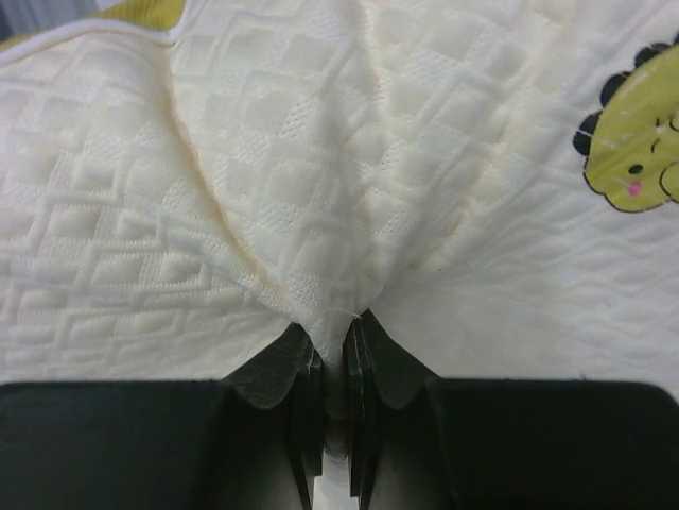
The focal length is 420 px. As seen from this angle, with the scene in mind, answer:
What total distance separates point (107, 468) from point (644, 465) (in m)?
0.04

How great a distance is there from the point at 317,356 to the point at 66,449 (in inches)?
2.69

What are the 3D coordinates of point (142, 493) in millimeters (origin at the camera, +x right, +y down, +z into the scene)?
(-13, 16, 28)

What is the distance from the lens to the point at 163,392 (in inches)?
1.30

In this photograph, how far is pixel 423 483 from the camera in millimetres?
36

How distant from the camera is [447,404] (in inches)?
1.27

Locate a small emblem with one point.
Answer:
[637,138]

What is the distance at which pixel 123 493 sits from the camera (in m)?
0.03

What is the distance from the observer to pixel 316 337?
10.4cm

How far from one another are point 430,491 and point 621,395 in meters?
0.02

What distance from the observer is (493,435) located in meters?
0.03

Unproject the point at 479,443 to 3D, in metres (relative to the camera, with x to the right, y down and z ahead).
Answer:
(0.010, 0.014, 0.030)

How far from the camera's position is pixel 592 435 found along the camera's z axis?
31 millimetres

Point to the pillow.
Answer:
(265, 159)

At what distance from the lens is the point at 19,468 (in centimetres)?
2.9
